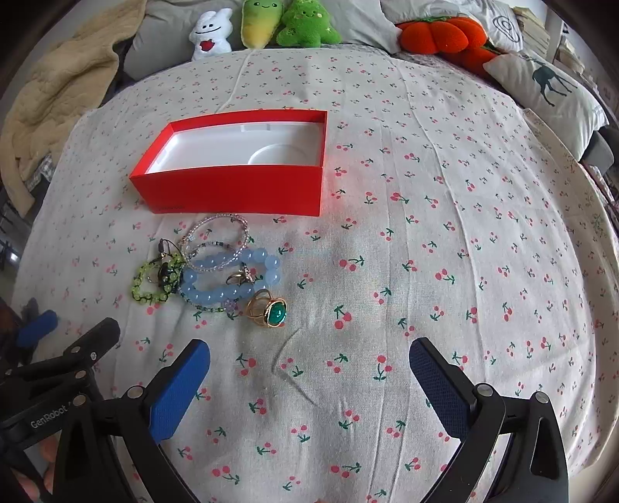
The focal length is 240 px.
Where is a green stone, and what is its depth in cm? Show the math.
Position in the image: (278, 310)
Endpoints: (274, 325), (281, 302)
Apparent size = √((281 − 274)² + (325 − 302)²) = 24 px
Actual size ≈ 1.7 cm
Distance from the camera = focal length × actual size ÷ apparent size = 240 × 1.7 ÷ 24 = 17.0 cm
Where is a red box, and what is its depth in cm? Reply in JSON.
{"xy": [166, 177], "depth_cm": 16.3}
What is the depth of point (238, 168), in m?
0.159
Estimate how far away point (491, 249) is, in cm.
18.6
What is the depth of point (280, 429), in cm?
12.5
